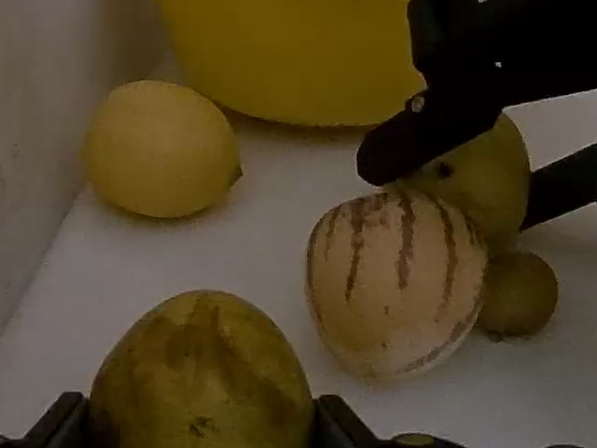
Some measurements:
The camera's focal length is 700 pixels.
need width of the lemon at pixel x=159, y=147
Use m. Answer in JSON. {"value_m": 0.058}
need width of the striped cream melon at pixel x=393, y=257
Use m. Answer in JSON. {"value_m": 0.051}
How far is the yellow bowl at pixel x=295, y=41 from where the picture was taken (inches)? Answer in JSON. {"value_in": 10.9}
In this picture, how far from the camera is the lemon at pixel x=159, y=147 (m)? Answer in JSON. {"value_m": 0.252}
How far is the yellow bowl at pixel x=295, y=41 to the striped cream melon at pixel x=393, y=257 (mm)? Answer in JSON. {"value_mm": 135}
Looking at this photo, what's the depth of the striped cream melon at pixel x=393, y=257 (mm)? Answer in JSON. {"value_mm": 173}
